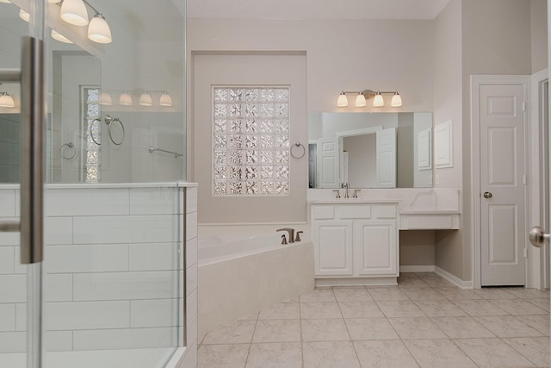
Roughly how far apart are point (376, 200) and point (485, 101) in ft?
4.76

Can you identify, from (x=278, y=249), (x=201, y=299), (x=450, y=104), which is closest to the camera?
(x=201, y=299)

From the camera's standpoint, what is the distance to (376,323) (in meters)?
2.26

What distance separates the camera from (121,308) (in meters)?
1.18

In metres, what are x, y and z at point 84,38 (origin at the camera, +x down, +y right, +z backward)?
(-0.59, -0.78, -1.27)

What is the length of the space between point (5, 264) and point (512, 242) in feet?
12.5

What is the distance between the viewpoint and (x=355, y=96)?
366 cm

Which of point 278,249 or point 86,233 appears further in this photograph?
point 278,249

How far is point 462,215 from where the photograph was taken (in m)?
3.11

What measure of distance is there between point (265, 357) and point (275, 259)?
94cm

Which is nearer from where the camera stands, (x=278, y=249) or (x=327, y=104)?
(x=278, y=249)

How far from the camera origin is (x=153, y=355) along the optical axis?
1.28 metres

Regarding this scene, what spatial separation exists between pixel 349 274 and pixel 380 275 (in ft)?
1.00

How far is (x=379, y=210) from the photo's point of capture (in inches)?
123

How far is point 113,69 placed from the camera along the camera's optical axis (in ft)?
4.44

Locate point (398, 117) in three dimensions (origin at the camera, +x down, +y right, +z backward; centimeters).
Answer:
(-78, 144, -369)

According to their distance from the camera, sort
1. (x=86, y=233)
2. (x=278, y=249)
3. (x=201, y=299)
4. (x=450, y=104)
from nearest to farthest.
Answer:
(x=86, y=233)
(x=201, y=299)
(x=278, y=249)
(x=450, y=104)

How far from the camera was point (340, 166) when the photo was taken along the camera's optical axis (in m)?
3.68

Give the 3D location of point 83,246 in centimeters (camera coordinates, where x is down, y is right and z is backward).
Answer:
(21, -66, -108)

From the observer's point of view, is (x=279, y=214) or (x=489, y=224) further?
(x=279, y=214)

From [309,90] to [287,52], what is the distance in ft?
1.71

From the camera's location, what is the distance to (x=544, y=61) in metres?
2.91

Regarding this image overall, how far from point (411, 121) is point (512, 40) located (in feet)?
3.82
